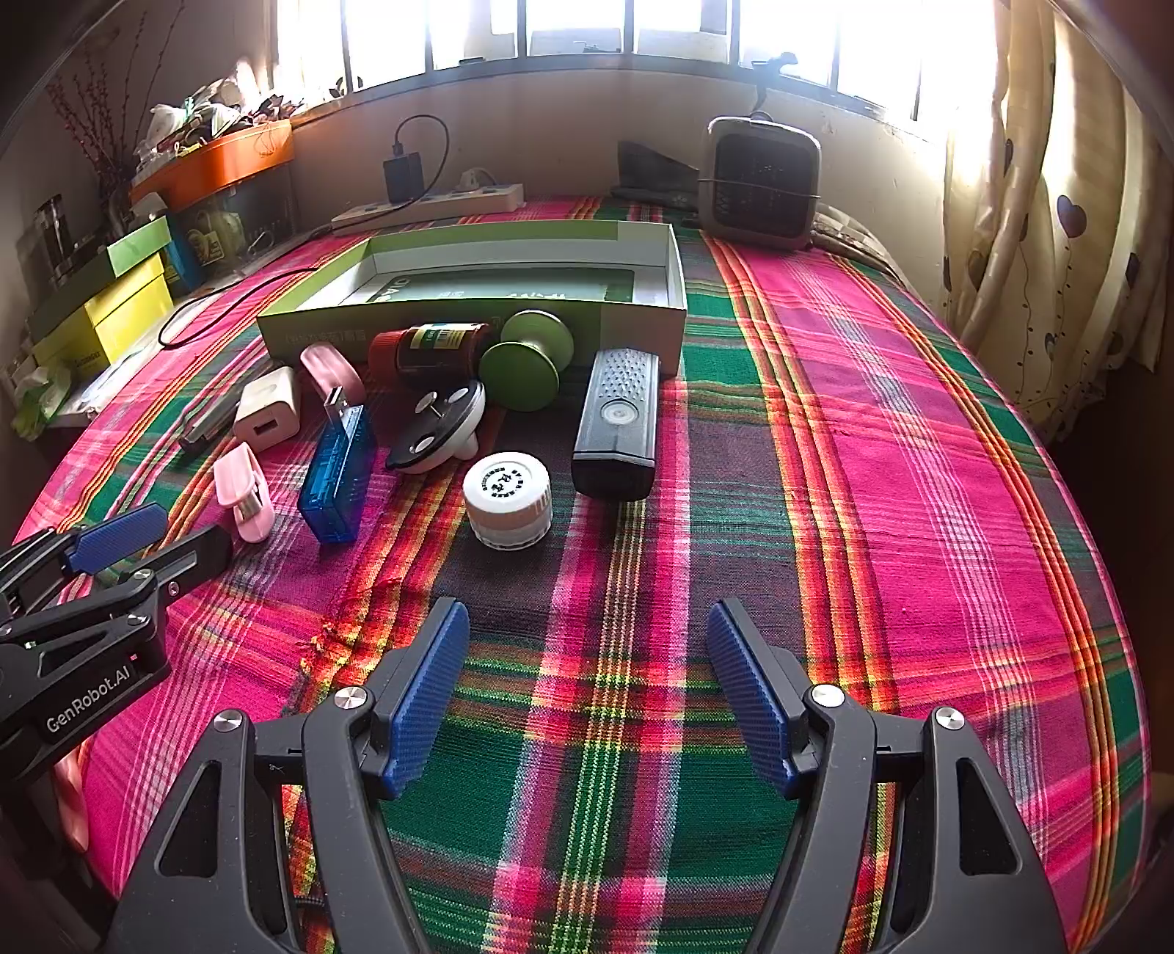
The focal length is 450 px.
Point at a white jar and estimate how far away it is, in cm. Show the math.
Pixel: (508, 500)
Edges: (503, 452), (513, 550)
Size in the image = √((513 - 503)² + (550 - 452)²) = 99 px
Real size ≈ 3.1 cm
Depth = focal length × real size / size in the image = 450 × 3.1 / 99 = 14.1 cm
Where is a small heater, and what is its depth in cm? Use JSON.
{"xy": [760, 184], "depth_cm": 32.3}
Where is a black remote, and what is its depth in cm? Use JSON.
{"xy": [617, 423], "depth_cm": 14.8}
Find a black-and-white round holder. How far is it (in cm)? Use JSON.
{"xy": [441, 430], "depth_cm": 14.9}
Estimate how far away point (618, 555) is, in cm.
13.9
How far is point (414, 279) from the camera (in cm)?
29.6
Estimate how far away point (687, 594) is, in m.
0.129
